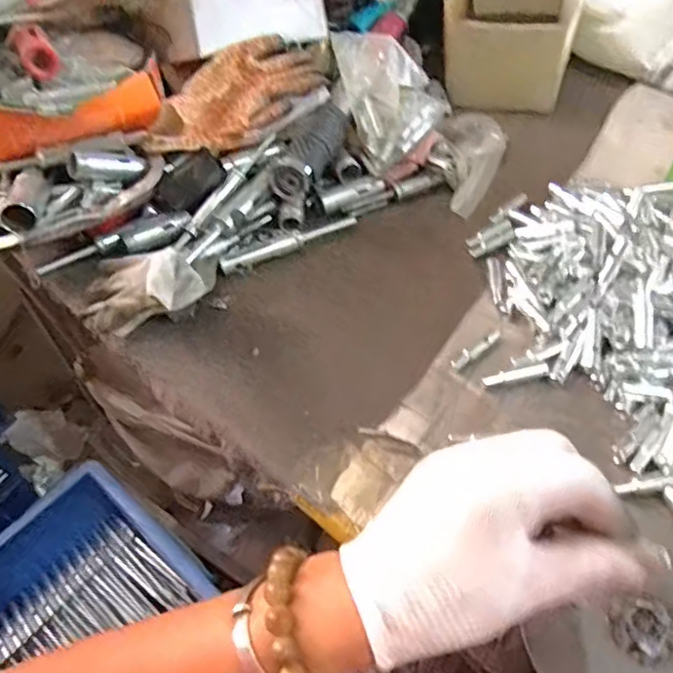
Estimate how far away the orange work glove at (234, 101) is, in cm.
60.1
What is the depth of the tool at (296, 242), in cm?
55.8
